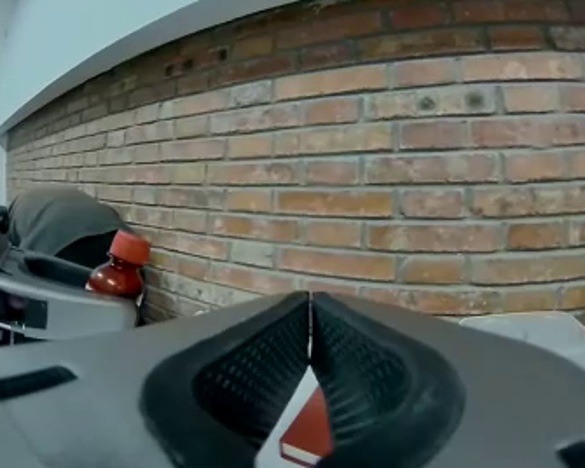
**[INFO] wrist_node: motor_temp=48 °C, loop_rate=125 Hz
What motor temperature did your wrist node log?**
The wrist node logged a motor temperature of 48 °C.

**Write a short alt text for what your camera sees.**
A robot gripper's view of a brick wall, with a red-capped bottle off to the left.

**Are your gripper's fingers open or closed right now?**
Closed, with the tips together.

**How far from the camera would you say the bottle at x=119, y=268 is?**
19.5 cm

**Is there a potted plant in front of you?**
No, there isn't.

